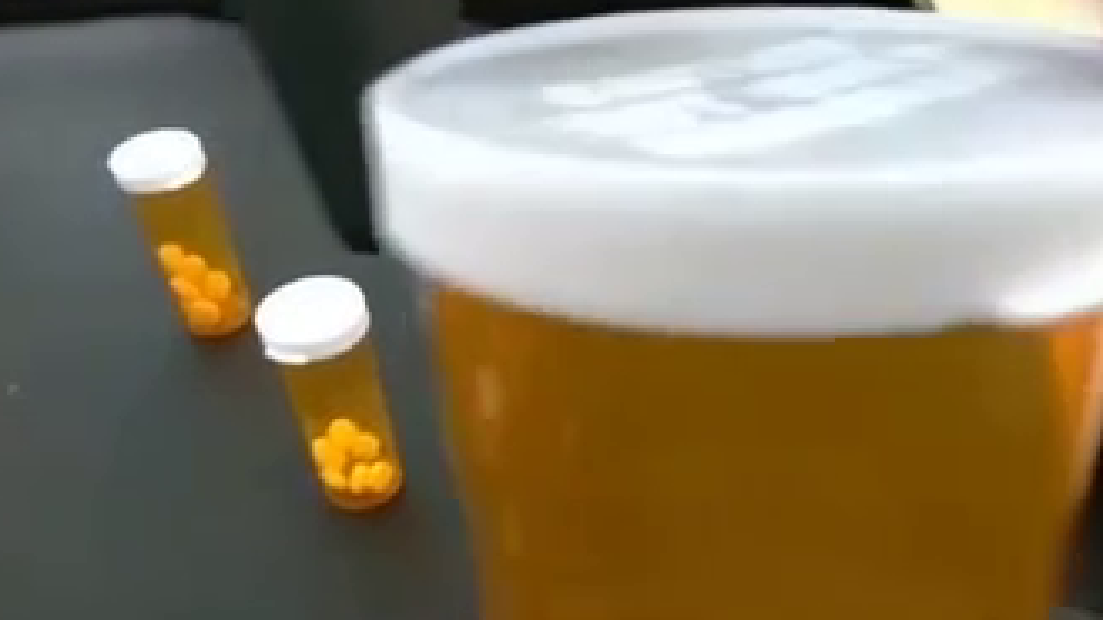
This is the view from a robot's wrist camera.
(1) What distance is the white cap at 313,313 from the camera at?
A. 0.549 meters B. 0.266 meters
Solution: B. 0.266 meters
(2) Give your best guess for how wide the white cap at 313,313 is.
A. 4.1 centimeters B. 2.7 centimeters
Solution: B. 2.7 centimeters
